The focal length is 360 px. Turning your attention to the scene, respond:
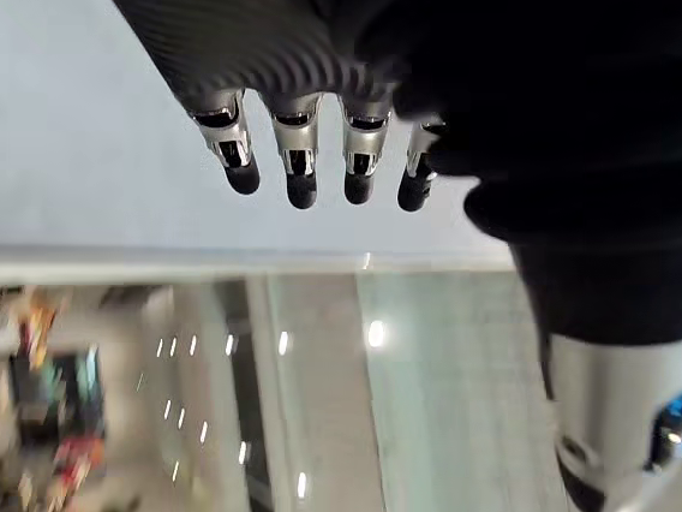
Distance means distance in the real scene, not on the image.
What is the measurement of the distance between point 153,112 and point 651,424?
608 mm

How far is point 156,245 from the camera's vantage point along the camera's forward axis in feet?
1.550

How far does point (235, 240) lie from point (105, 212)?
0.527 feet

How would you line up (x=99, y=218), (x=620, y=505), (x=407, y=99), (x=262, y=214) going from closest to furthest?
(x=407, y=99) → (x=620, y=505) → (x=99, y=218) → (x=262, y=214)

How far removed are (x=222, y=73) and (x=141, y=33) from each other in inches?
0.72

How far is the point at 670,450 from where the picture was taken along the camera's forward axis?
0.072 metres

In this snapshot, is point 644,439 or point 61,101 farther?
point 61,101

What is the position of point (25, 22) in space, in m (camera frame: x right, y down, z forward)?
(-0.371, -0.275, 0.465)

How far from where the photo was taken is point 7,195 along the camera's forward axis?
0.396 m

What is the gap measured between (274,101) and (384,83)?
40 mm

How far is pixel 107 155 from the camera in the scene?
47.3 centimetres

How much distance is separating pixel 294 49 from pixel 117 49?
591mm

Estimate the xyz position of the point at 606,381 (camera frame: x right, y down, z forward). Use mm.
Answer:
(52, 25, 68)

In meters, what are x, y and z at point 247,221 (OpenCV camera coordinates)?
(-0.142, -0.052, 0.577)

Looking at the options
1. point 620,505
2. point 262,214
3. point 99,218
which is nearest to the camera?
point 620,505

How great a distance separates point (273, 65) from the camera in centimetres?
8.0

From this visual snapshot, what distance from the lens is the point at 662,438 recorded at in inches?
2.73

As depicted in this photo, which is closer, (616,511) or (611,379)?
(611,379)

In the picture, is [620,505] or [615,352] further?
[620,505]

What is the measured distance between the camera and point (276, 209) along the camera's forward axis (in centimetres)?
62.0

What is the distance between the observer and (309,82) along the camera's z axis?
0.083m

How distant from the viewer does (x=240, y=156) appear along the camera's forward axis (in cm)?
16.3

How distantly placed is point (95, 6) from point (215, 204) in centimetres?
30.1
